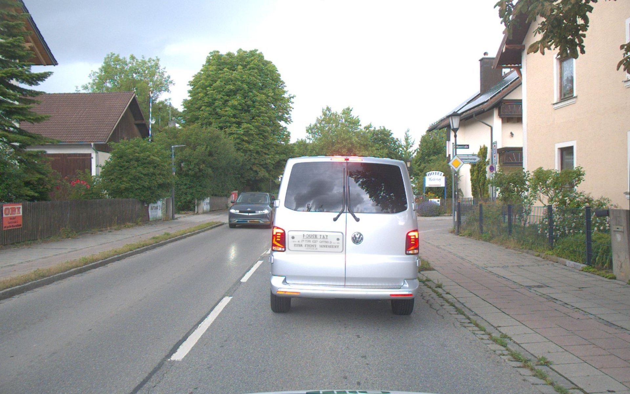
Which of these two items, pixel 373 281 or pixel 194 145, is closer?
pixel 373 281

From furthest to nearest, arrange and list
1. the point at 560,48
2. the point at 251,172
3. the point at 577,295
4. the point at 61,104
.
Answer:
the point at 251,172, the point at 61,104, the point at 577,295, the point at 560,48

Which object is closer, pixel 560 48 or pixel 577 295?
pixel 560 48

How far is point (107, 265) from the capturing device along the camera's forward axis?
11262 mm

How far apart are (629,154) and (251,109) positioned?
37.6 m

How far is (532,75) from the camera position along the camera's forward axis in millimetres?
19156

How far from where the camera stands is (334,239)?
614 centimetres

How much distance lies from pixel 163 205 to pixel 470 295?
820 inches

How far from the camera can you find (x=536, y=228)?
13.3 m

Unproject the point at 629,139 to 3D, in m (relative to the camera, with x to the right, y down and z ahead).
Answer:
(8.12, -1.35, 13.92)

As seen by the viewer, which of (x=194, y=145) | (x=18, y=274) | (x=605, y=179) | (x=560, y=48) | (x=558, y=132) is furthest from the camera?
(x=194, y=145)

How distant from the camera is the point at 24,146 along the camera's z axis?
635 inches

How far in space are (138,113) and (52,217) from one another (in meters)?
30.6

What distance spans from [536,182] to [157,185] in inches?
639

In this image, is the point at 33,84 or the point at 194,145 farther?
the point at 194,145

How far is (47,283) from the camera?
8812 millimetres

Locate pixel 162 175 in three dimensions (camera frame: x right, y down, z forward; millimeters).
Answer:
(-7200, -789, 24243)

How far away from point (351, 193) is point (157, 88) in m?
44.0

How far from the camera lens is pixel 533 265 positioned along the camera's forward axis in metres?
10.9

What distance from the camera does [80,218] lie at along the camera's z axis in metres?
17.1

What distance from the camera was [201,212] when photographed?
1410 inches

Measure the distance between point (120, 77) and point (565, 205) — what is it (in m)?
40.7

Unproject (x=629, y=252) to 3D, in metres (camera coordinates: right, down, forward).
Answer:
(5.05, 0.91, 8.64)
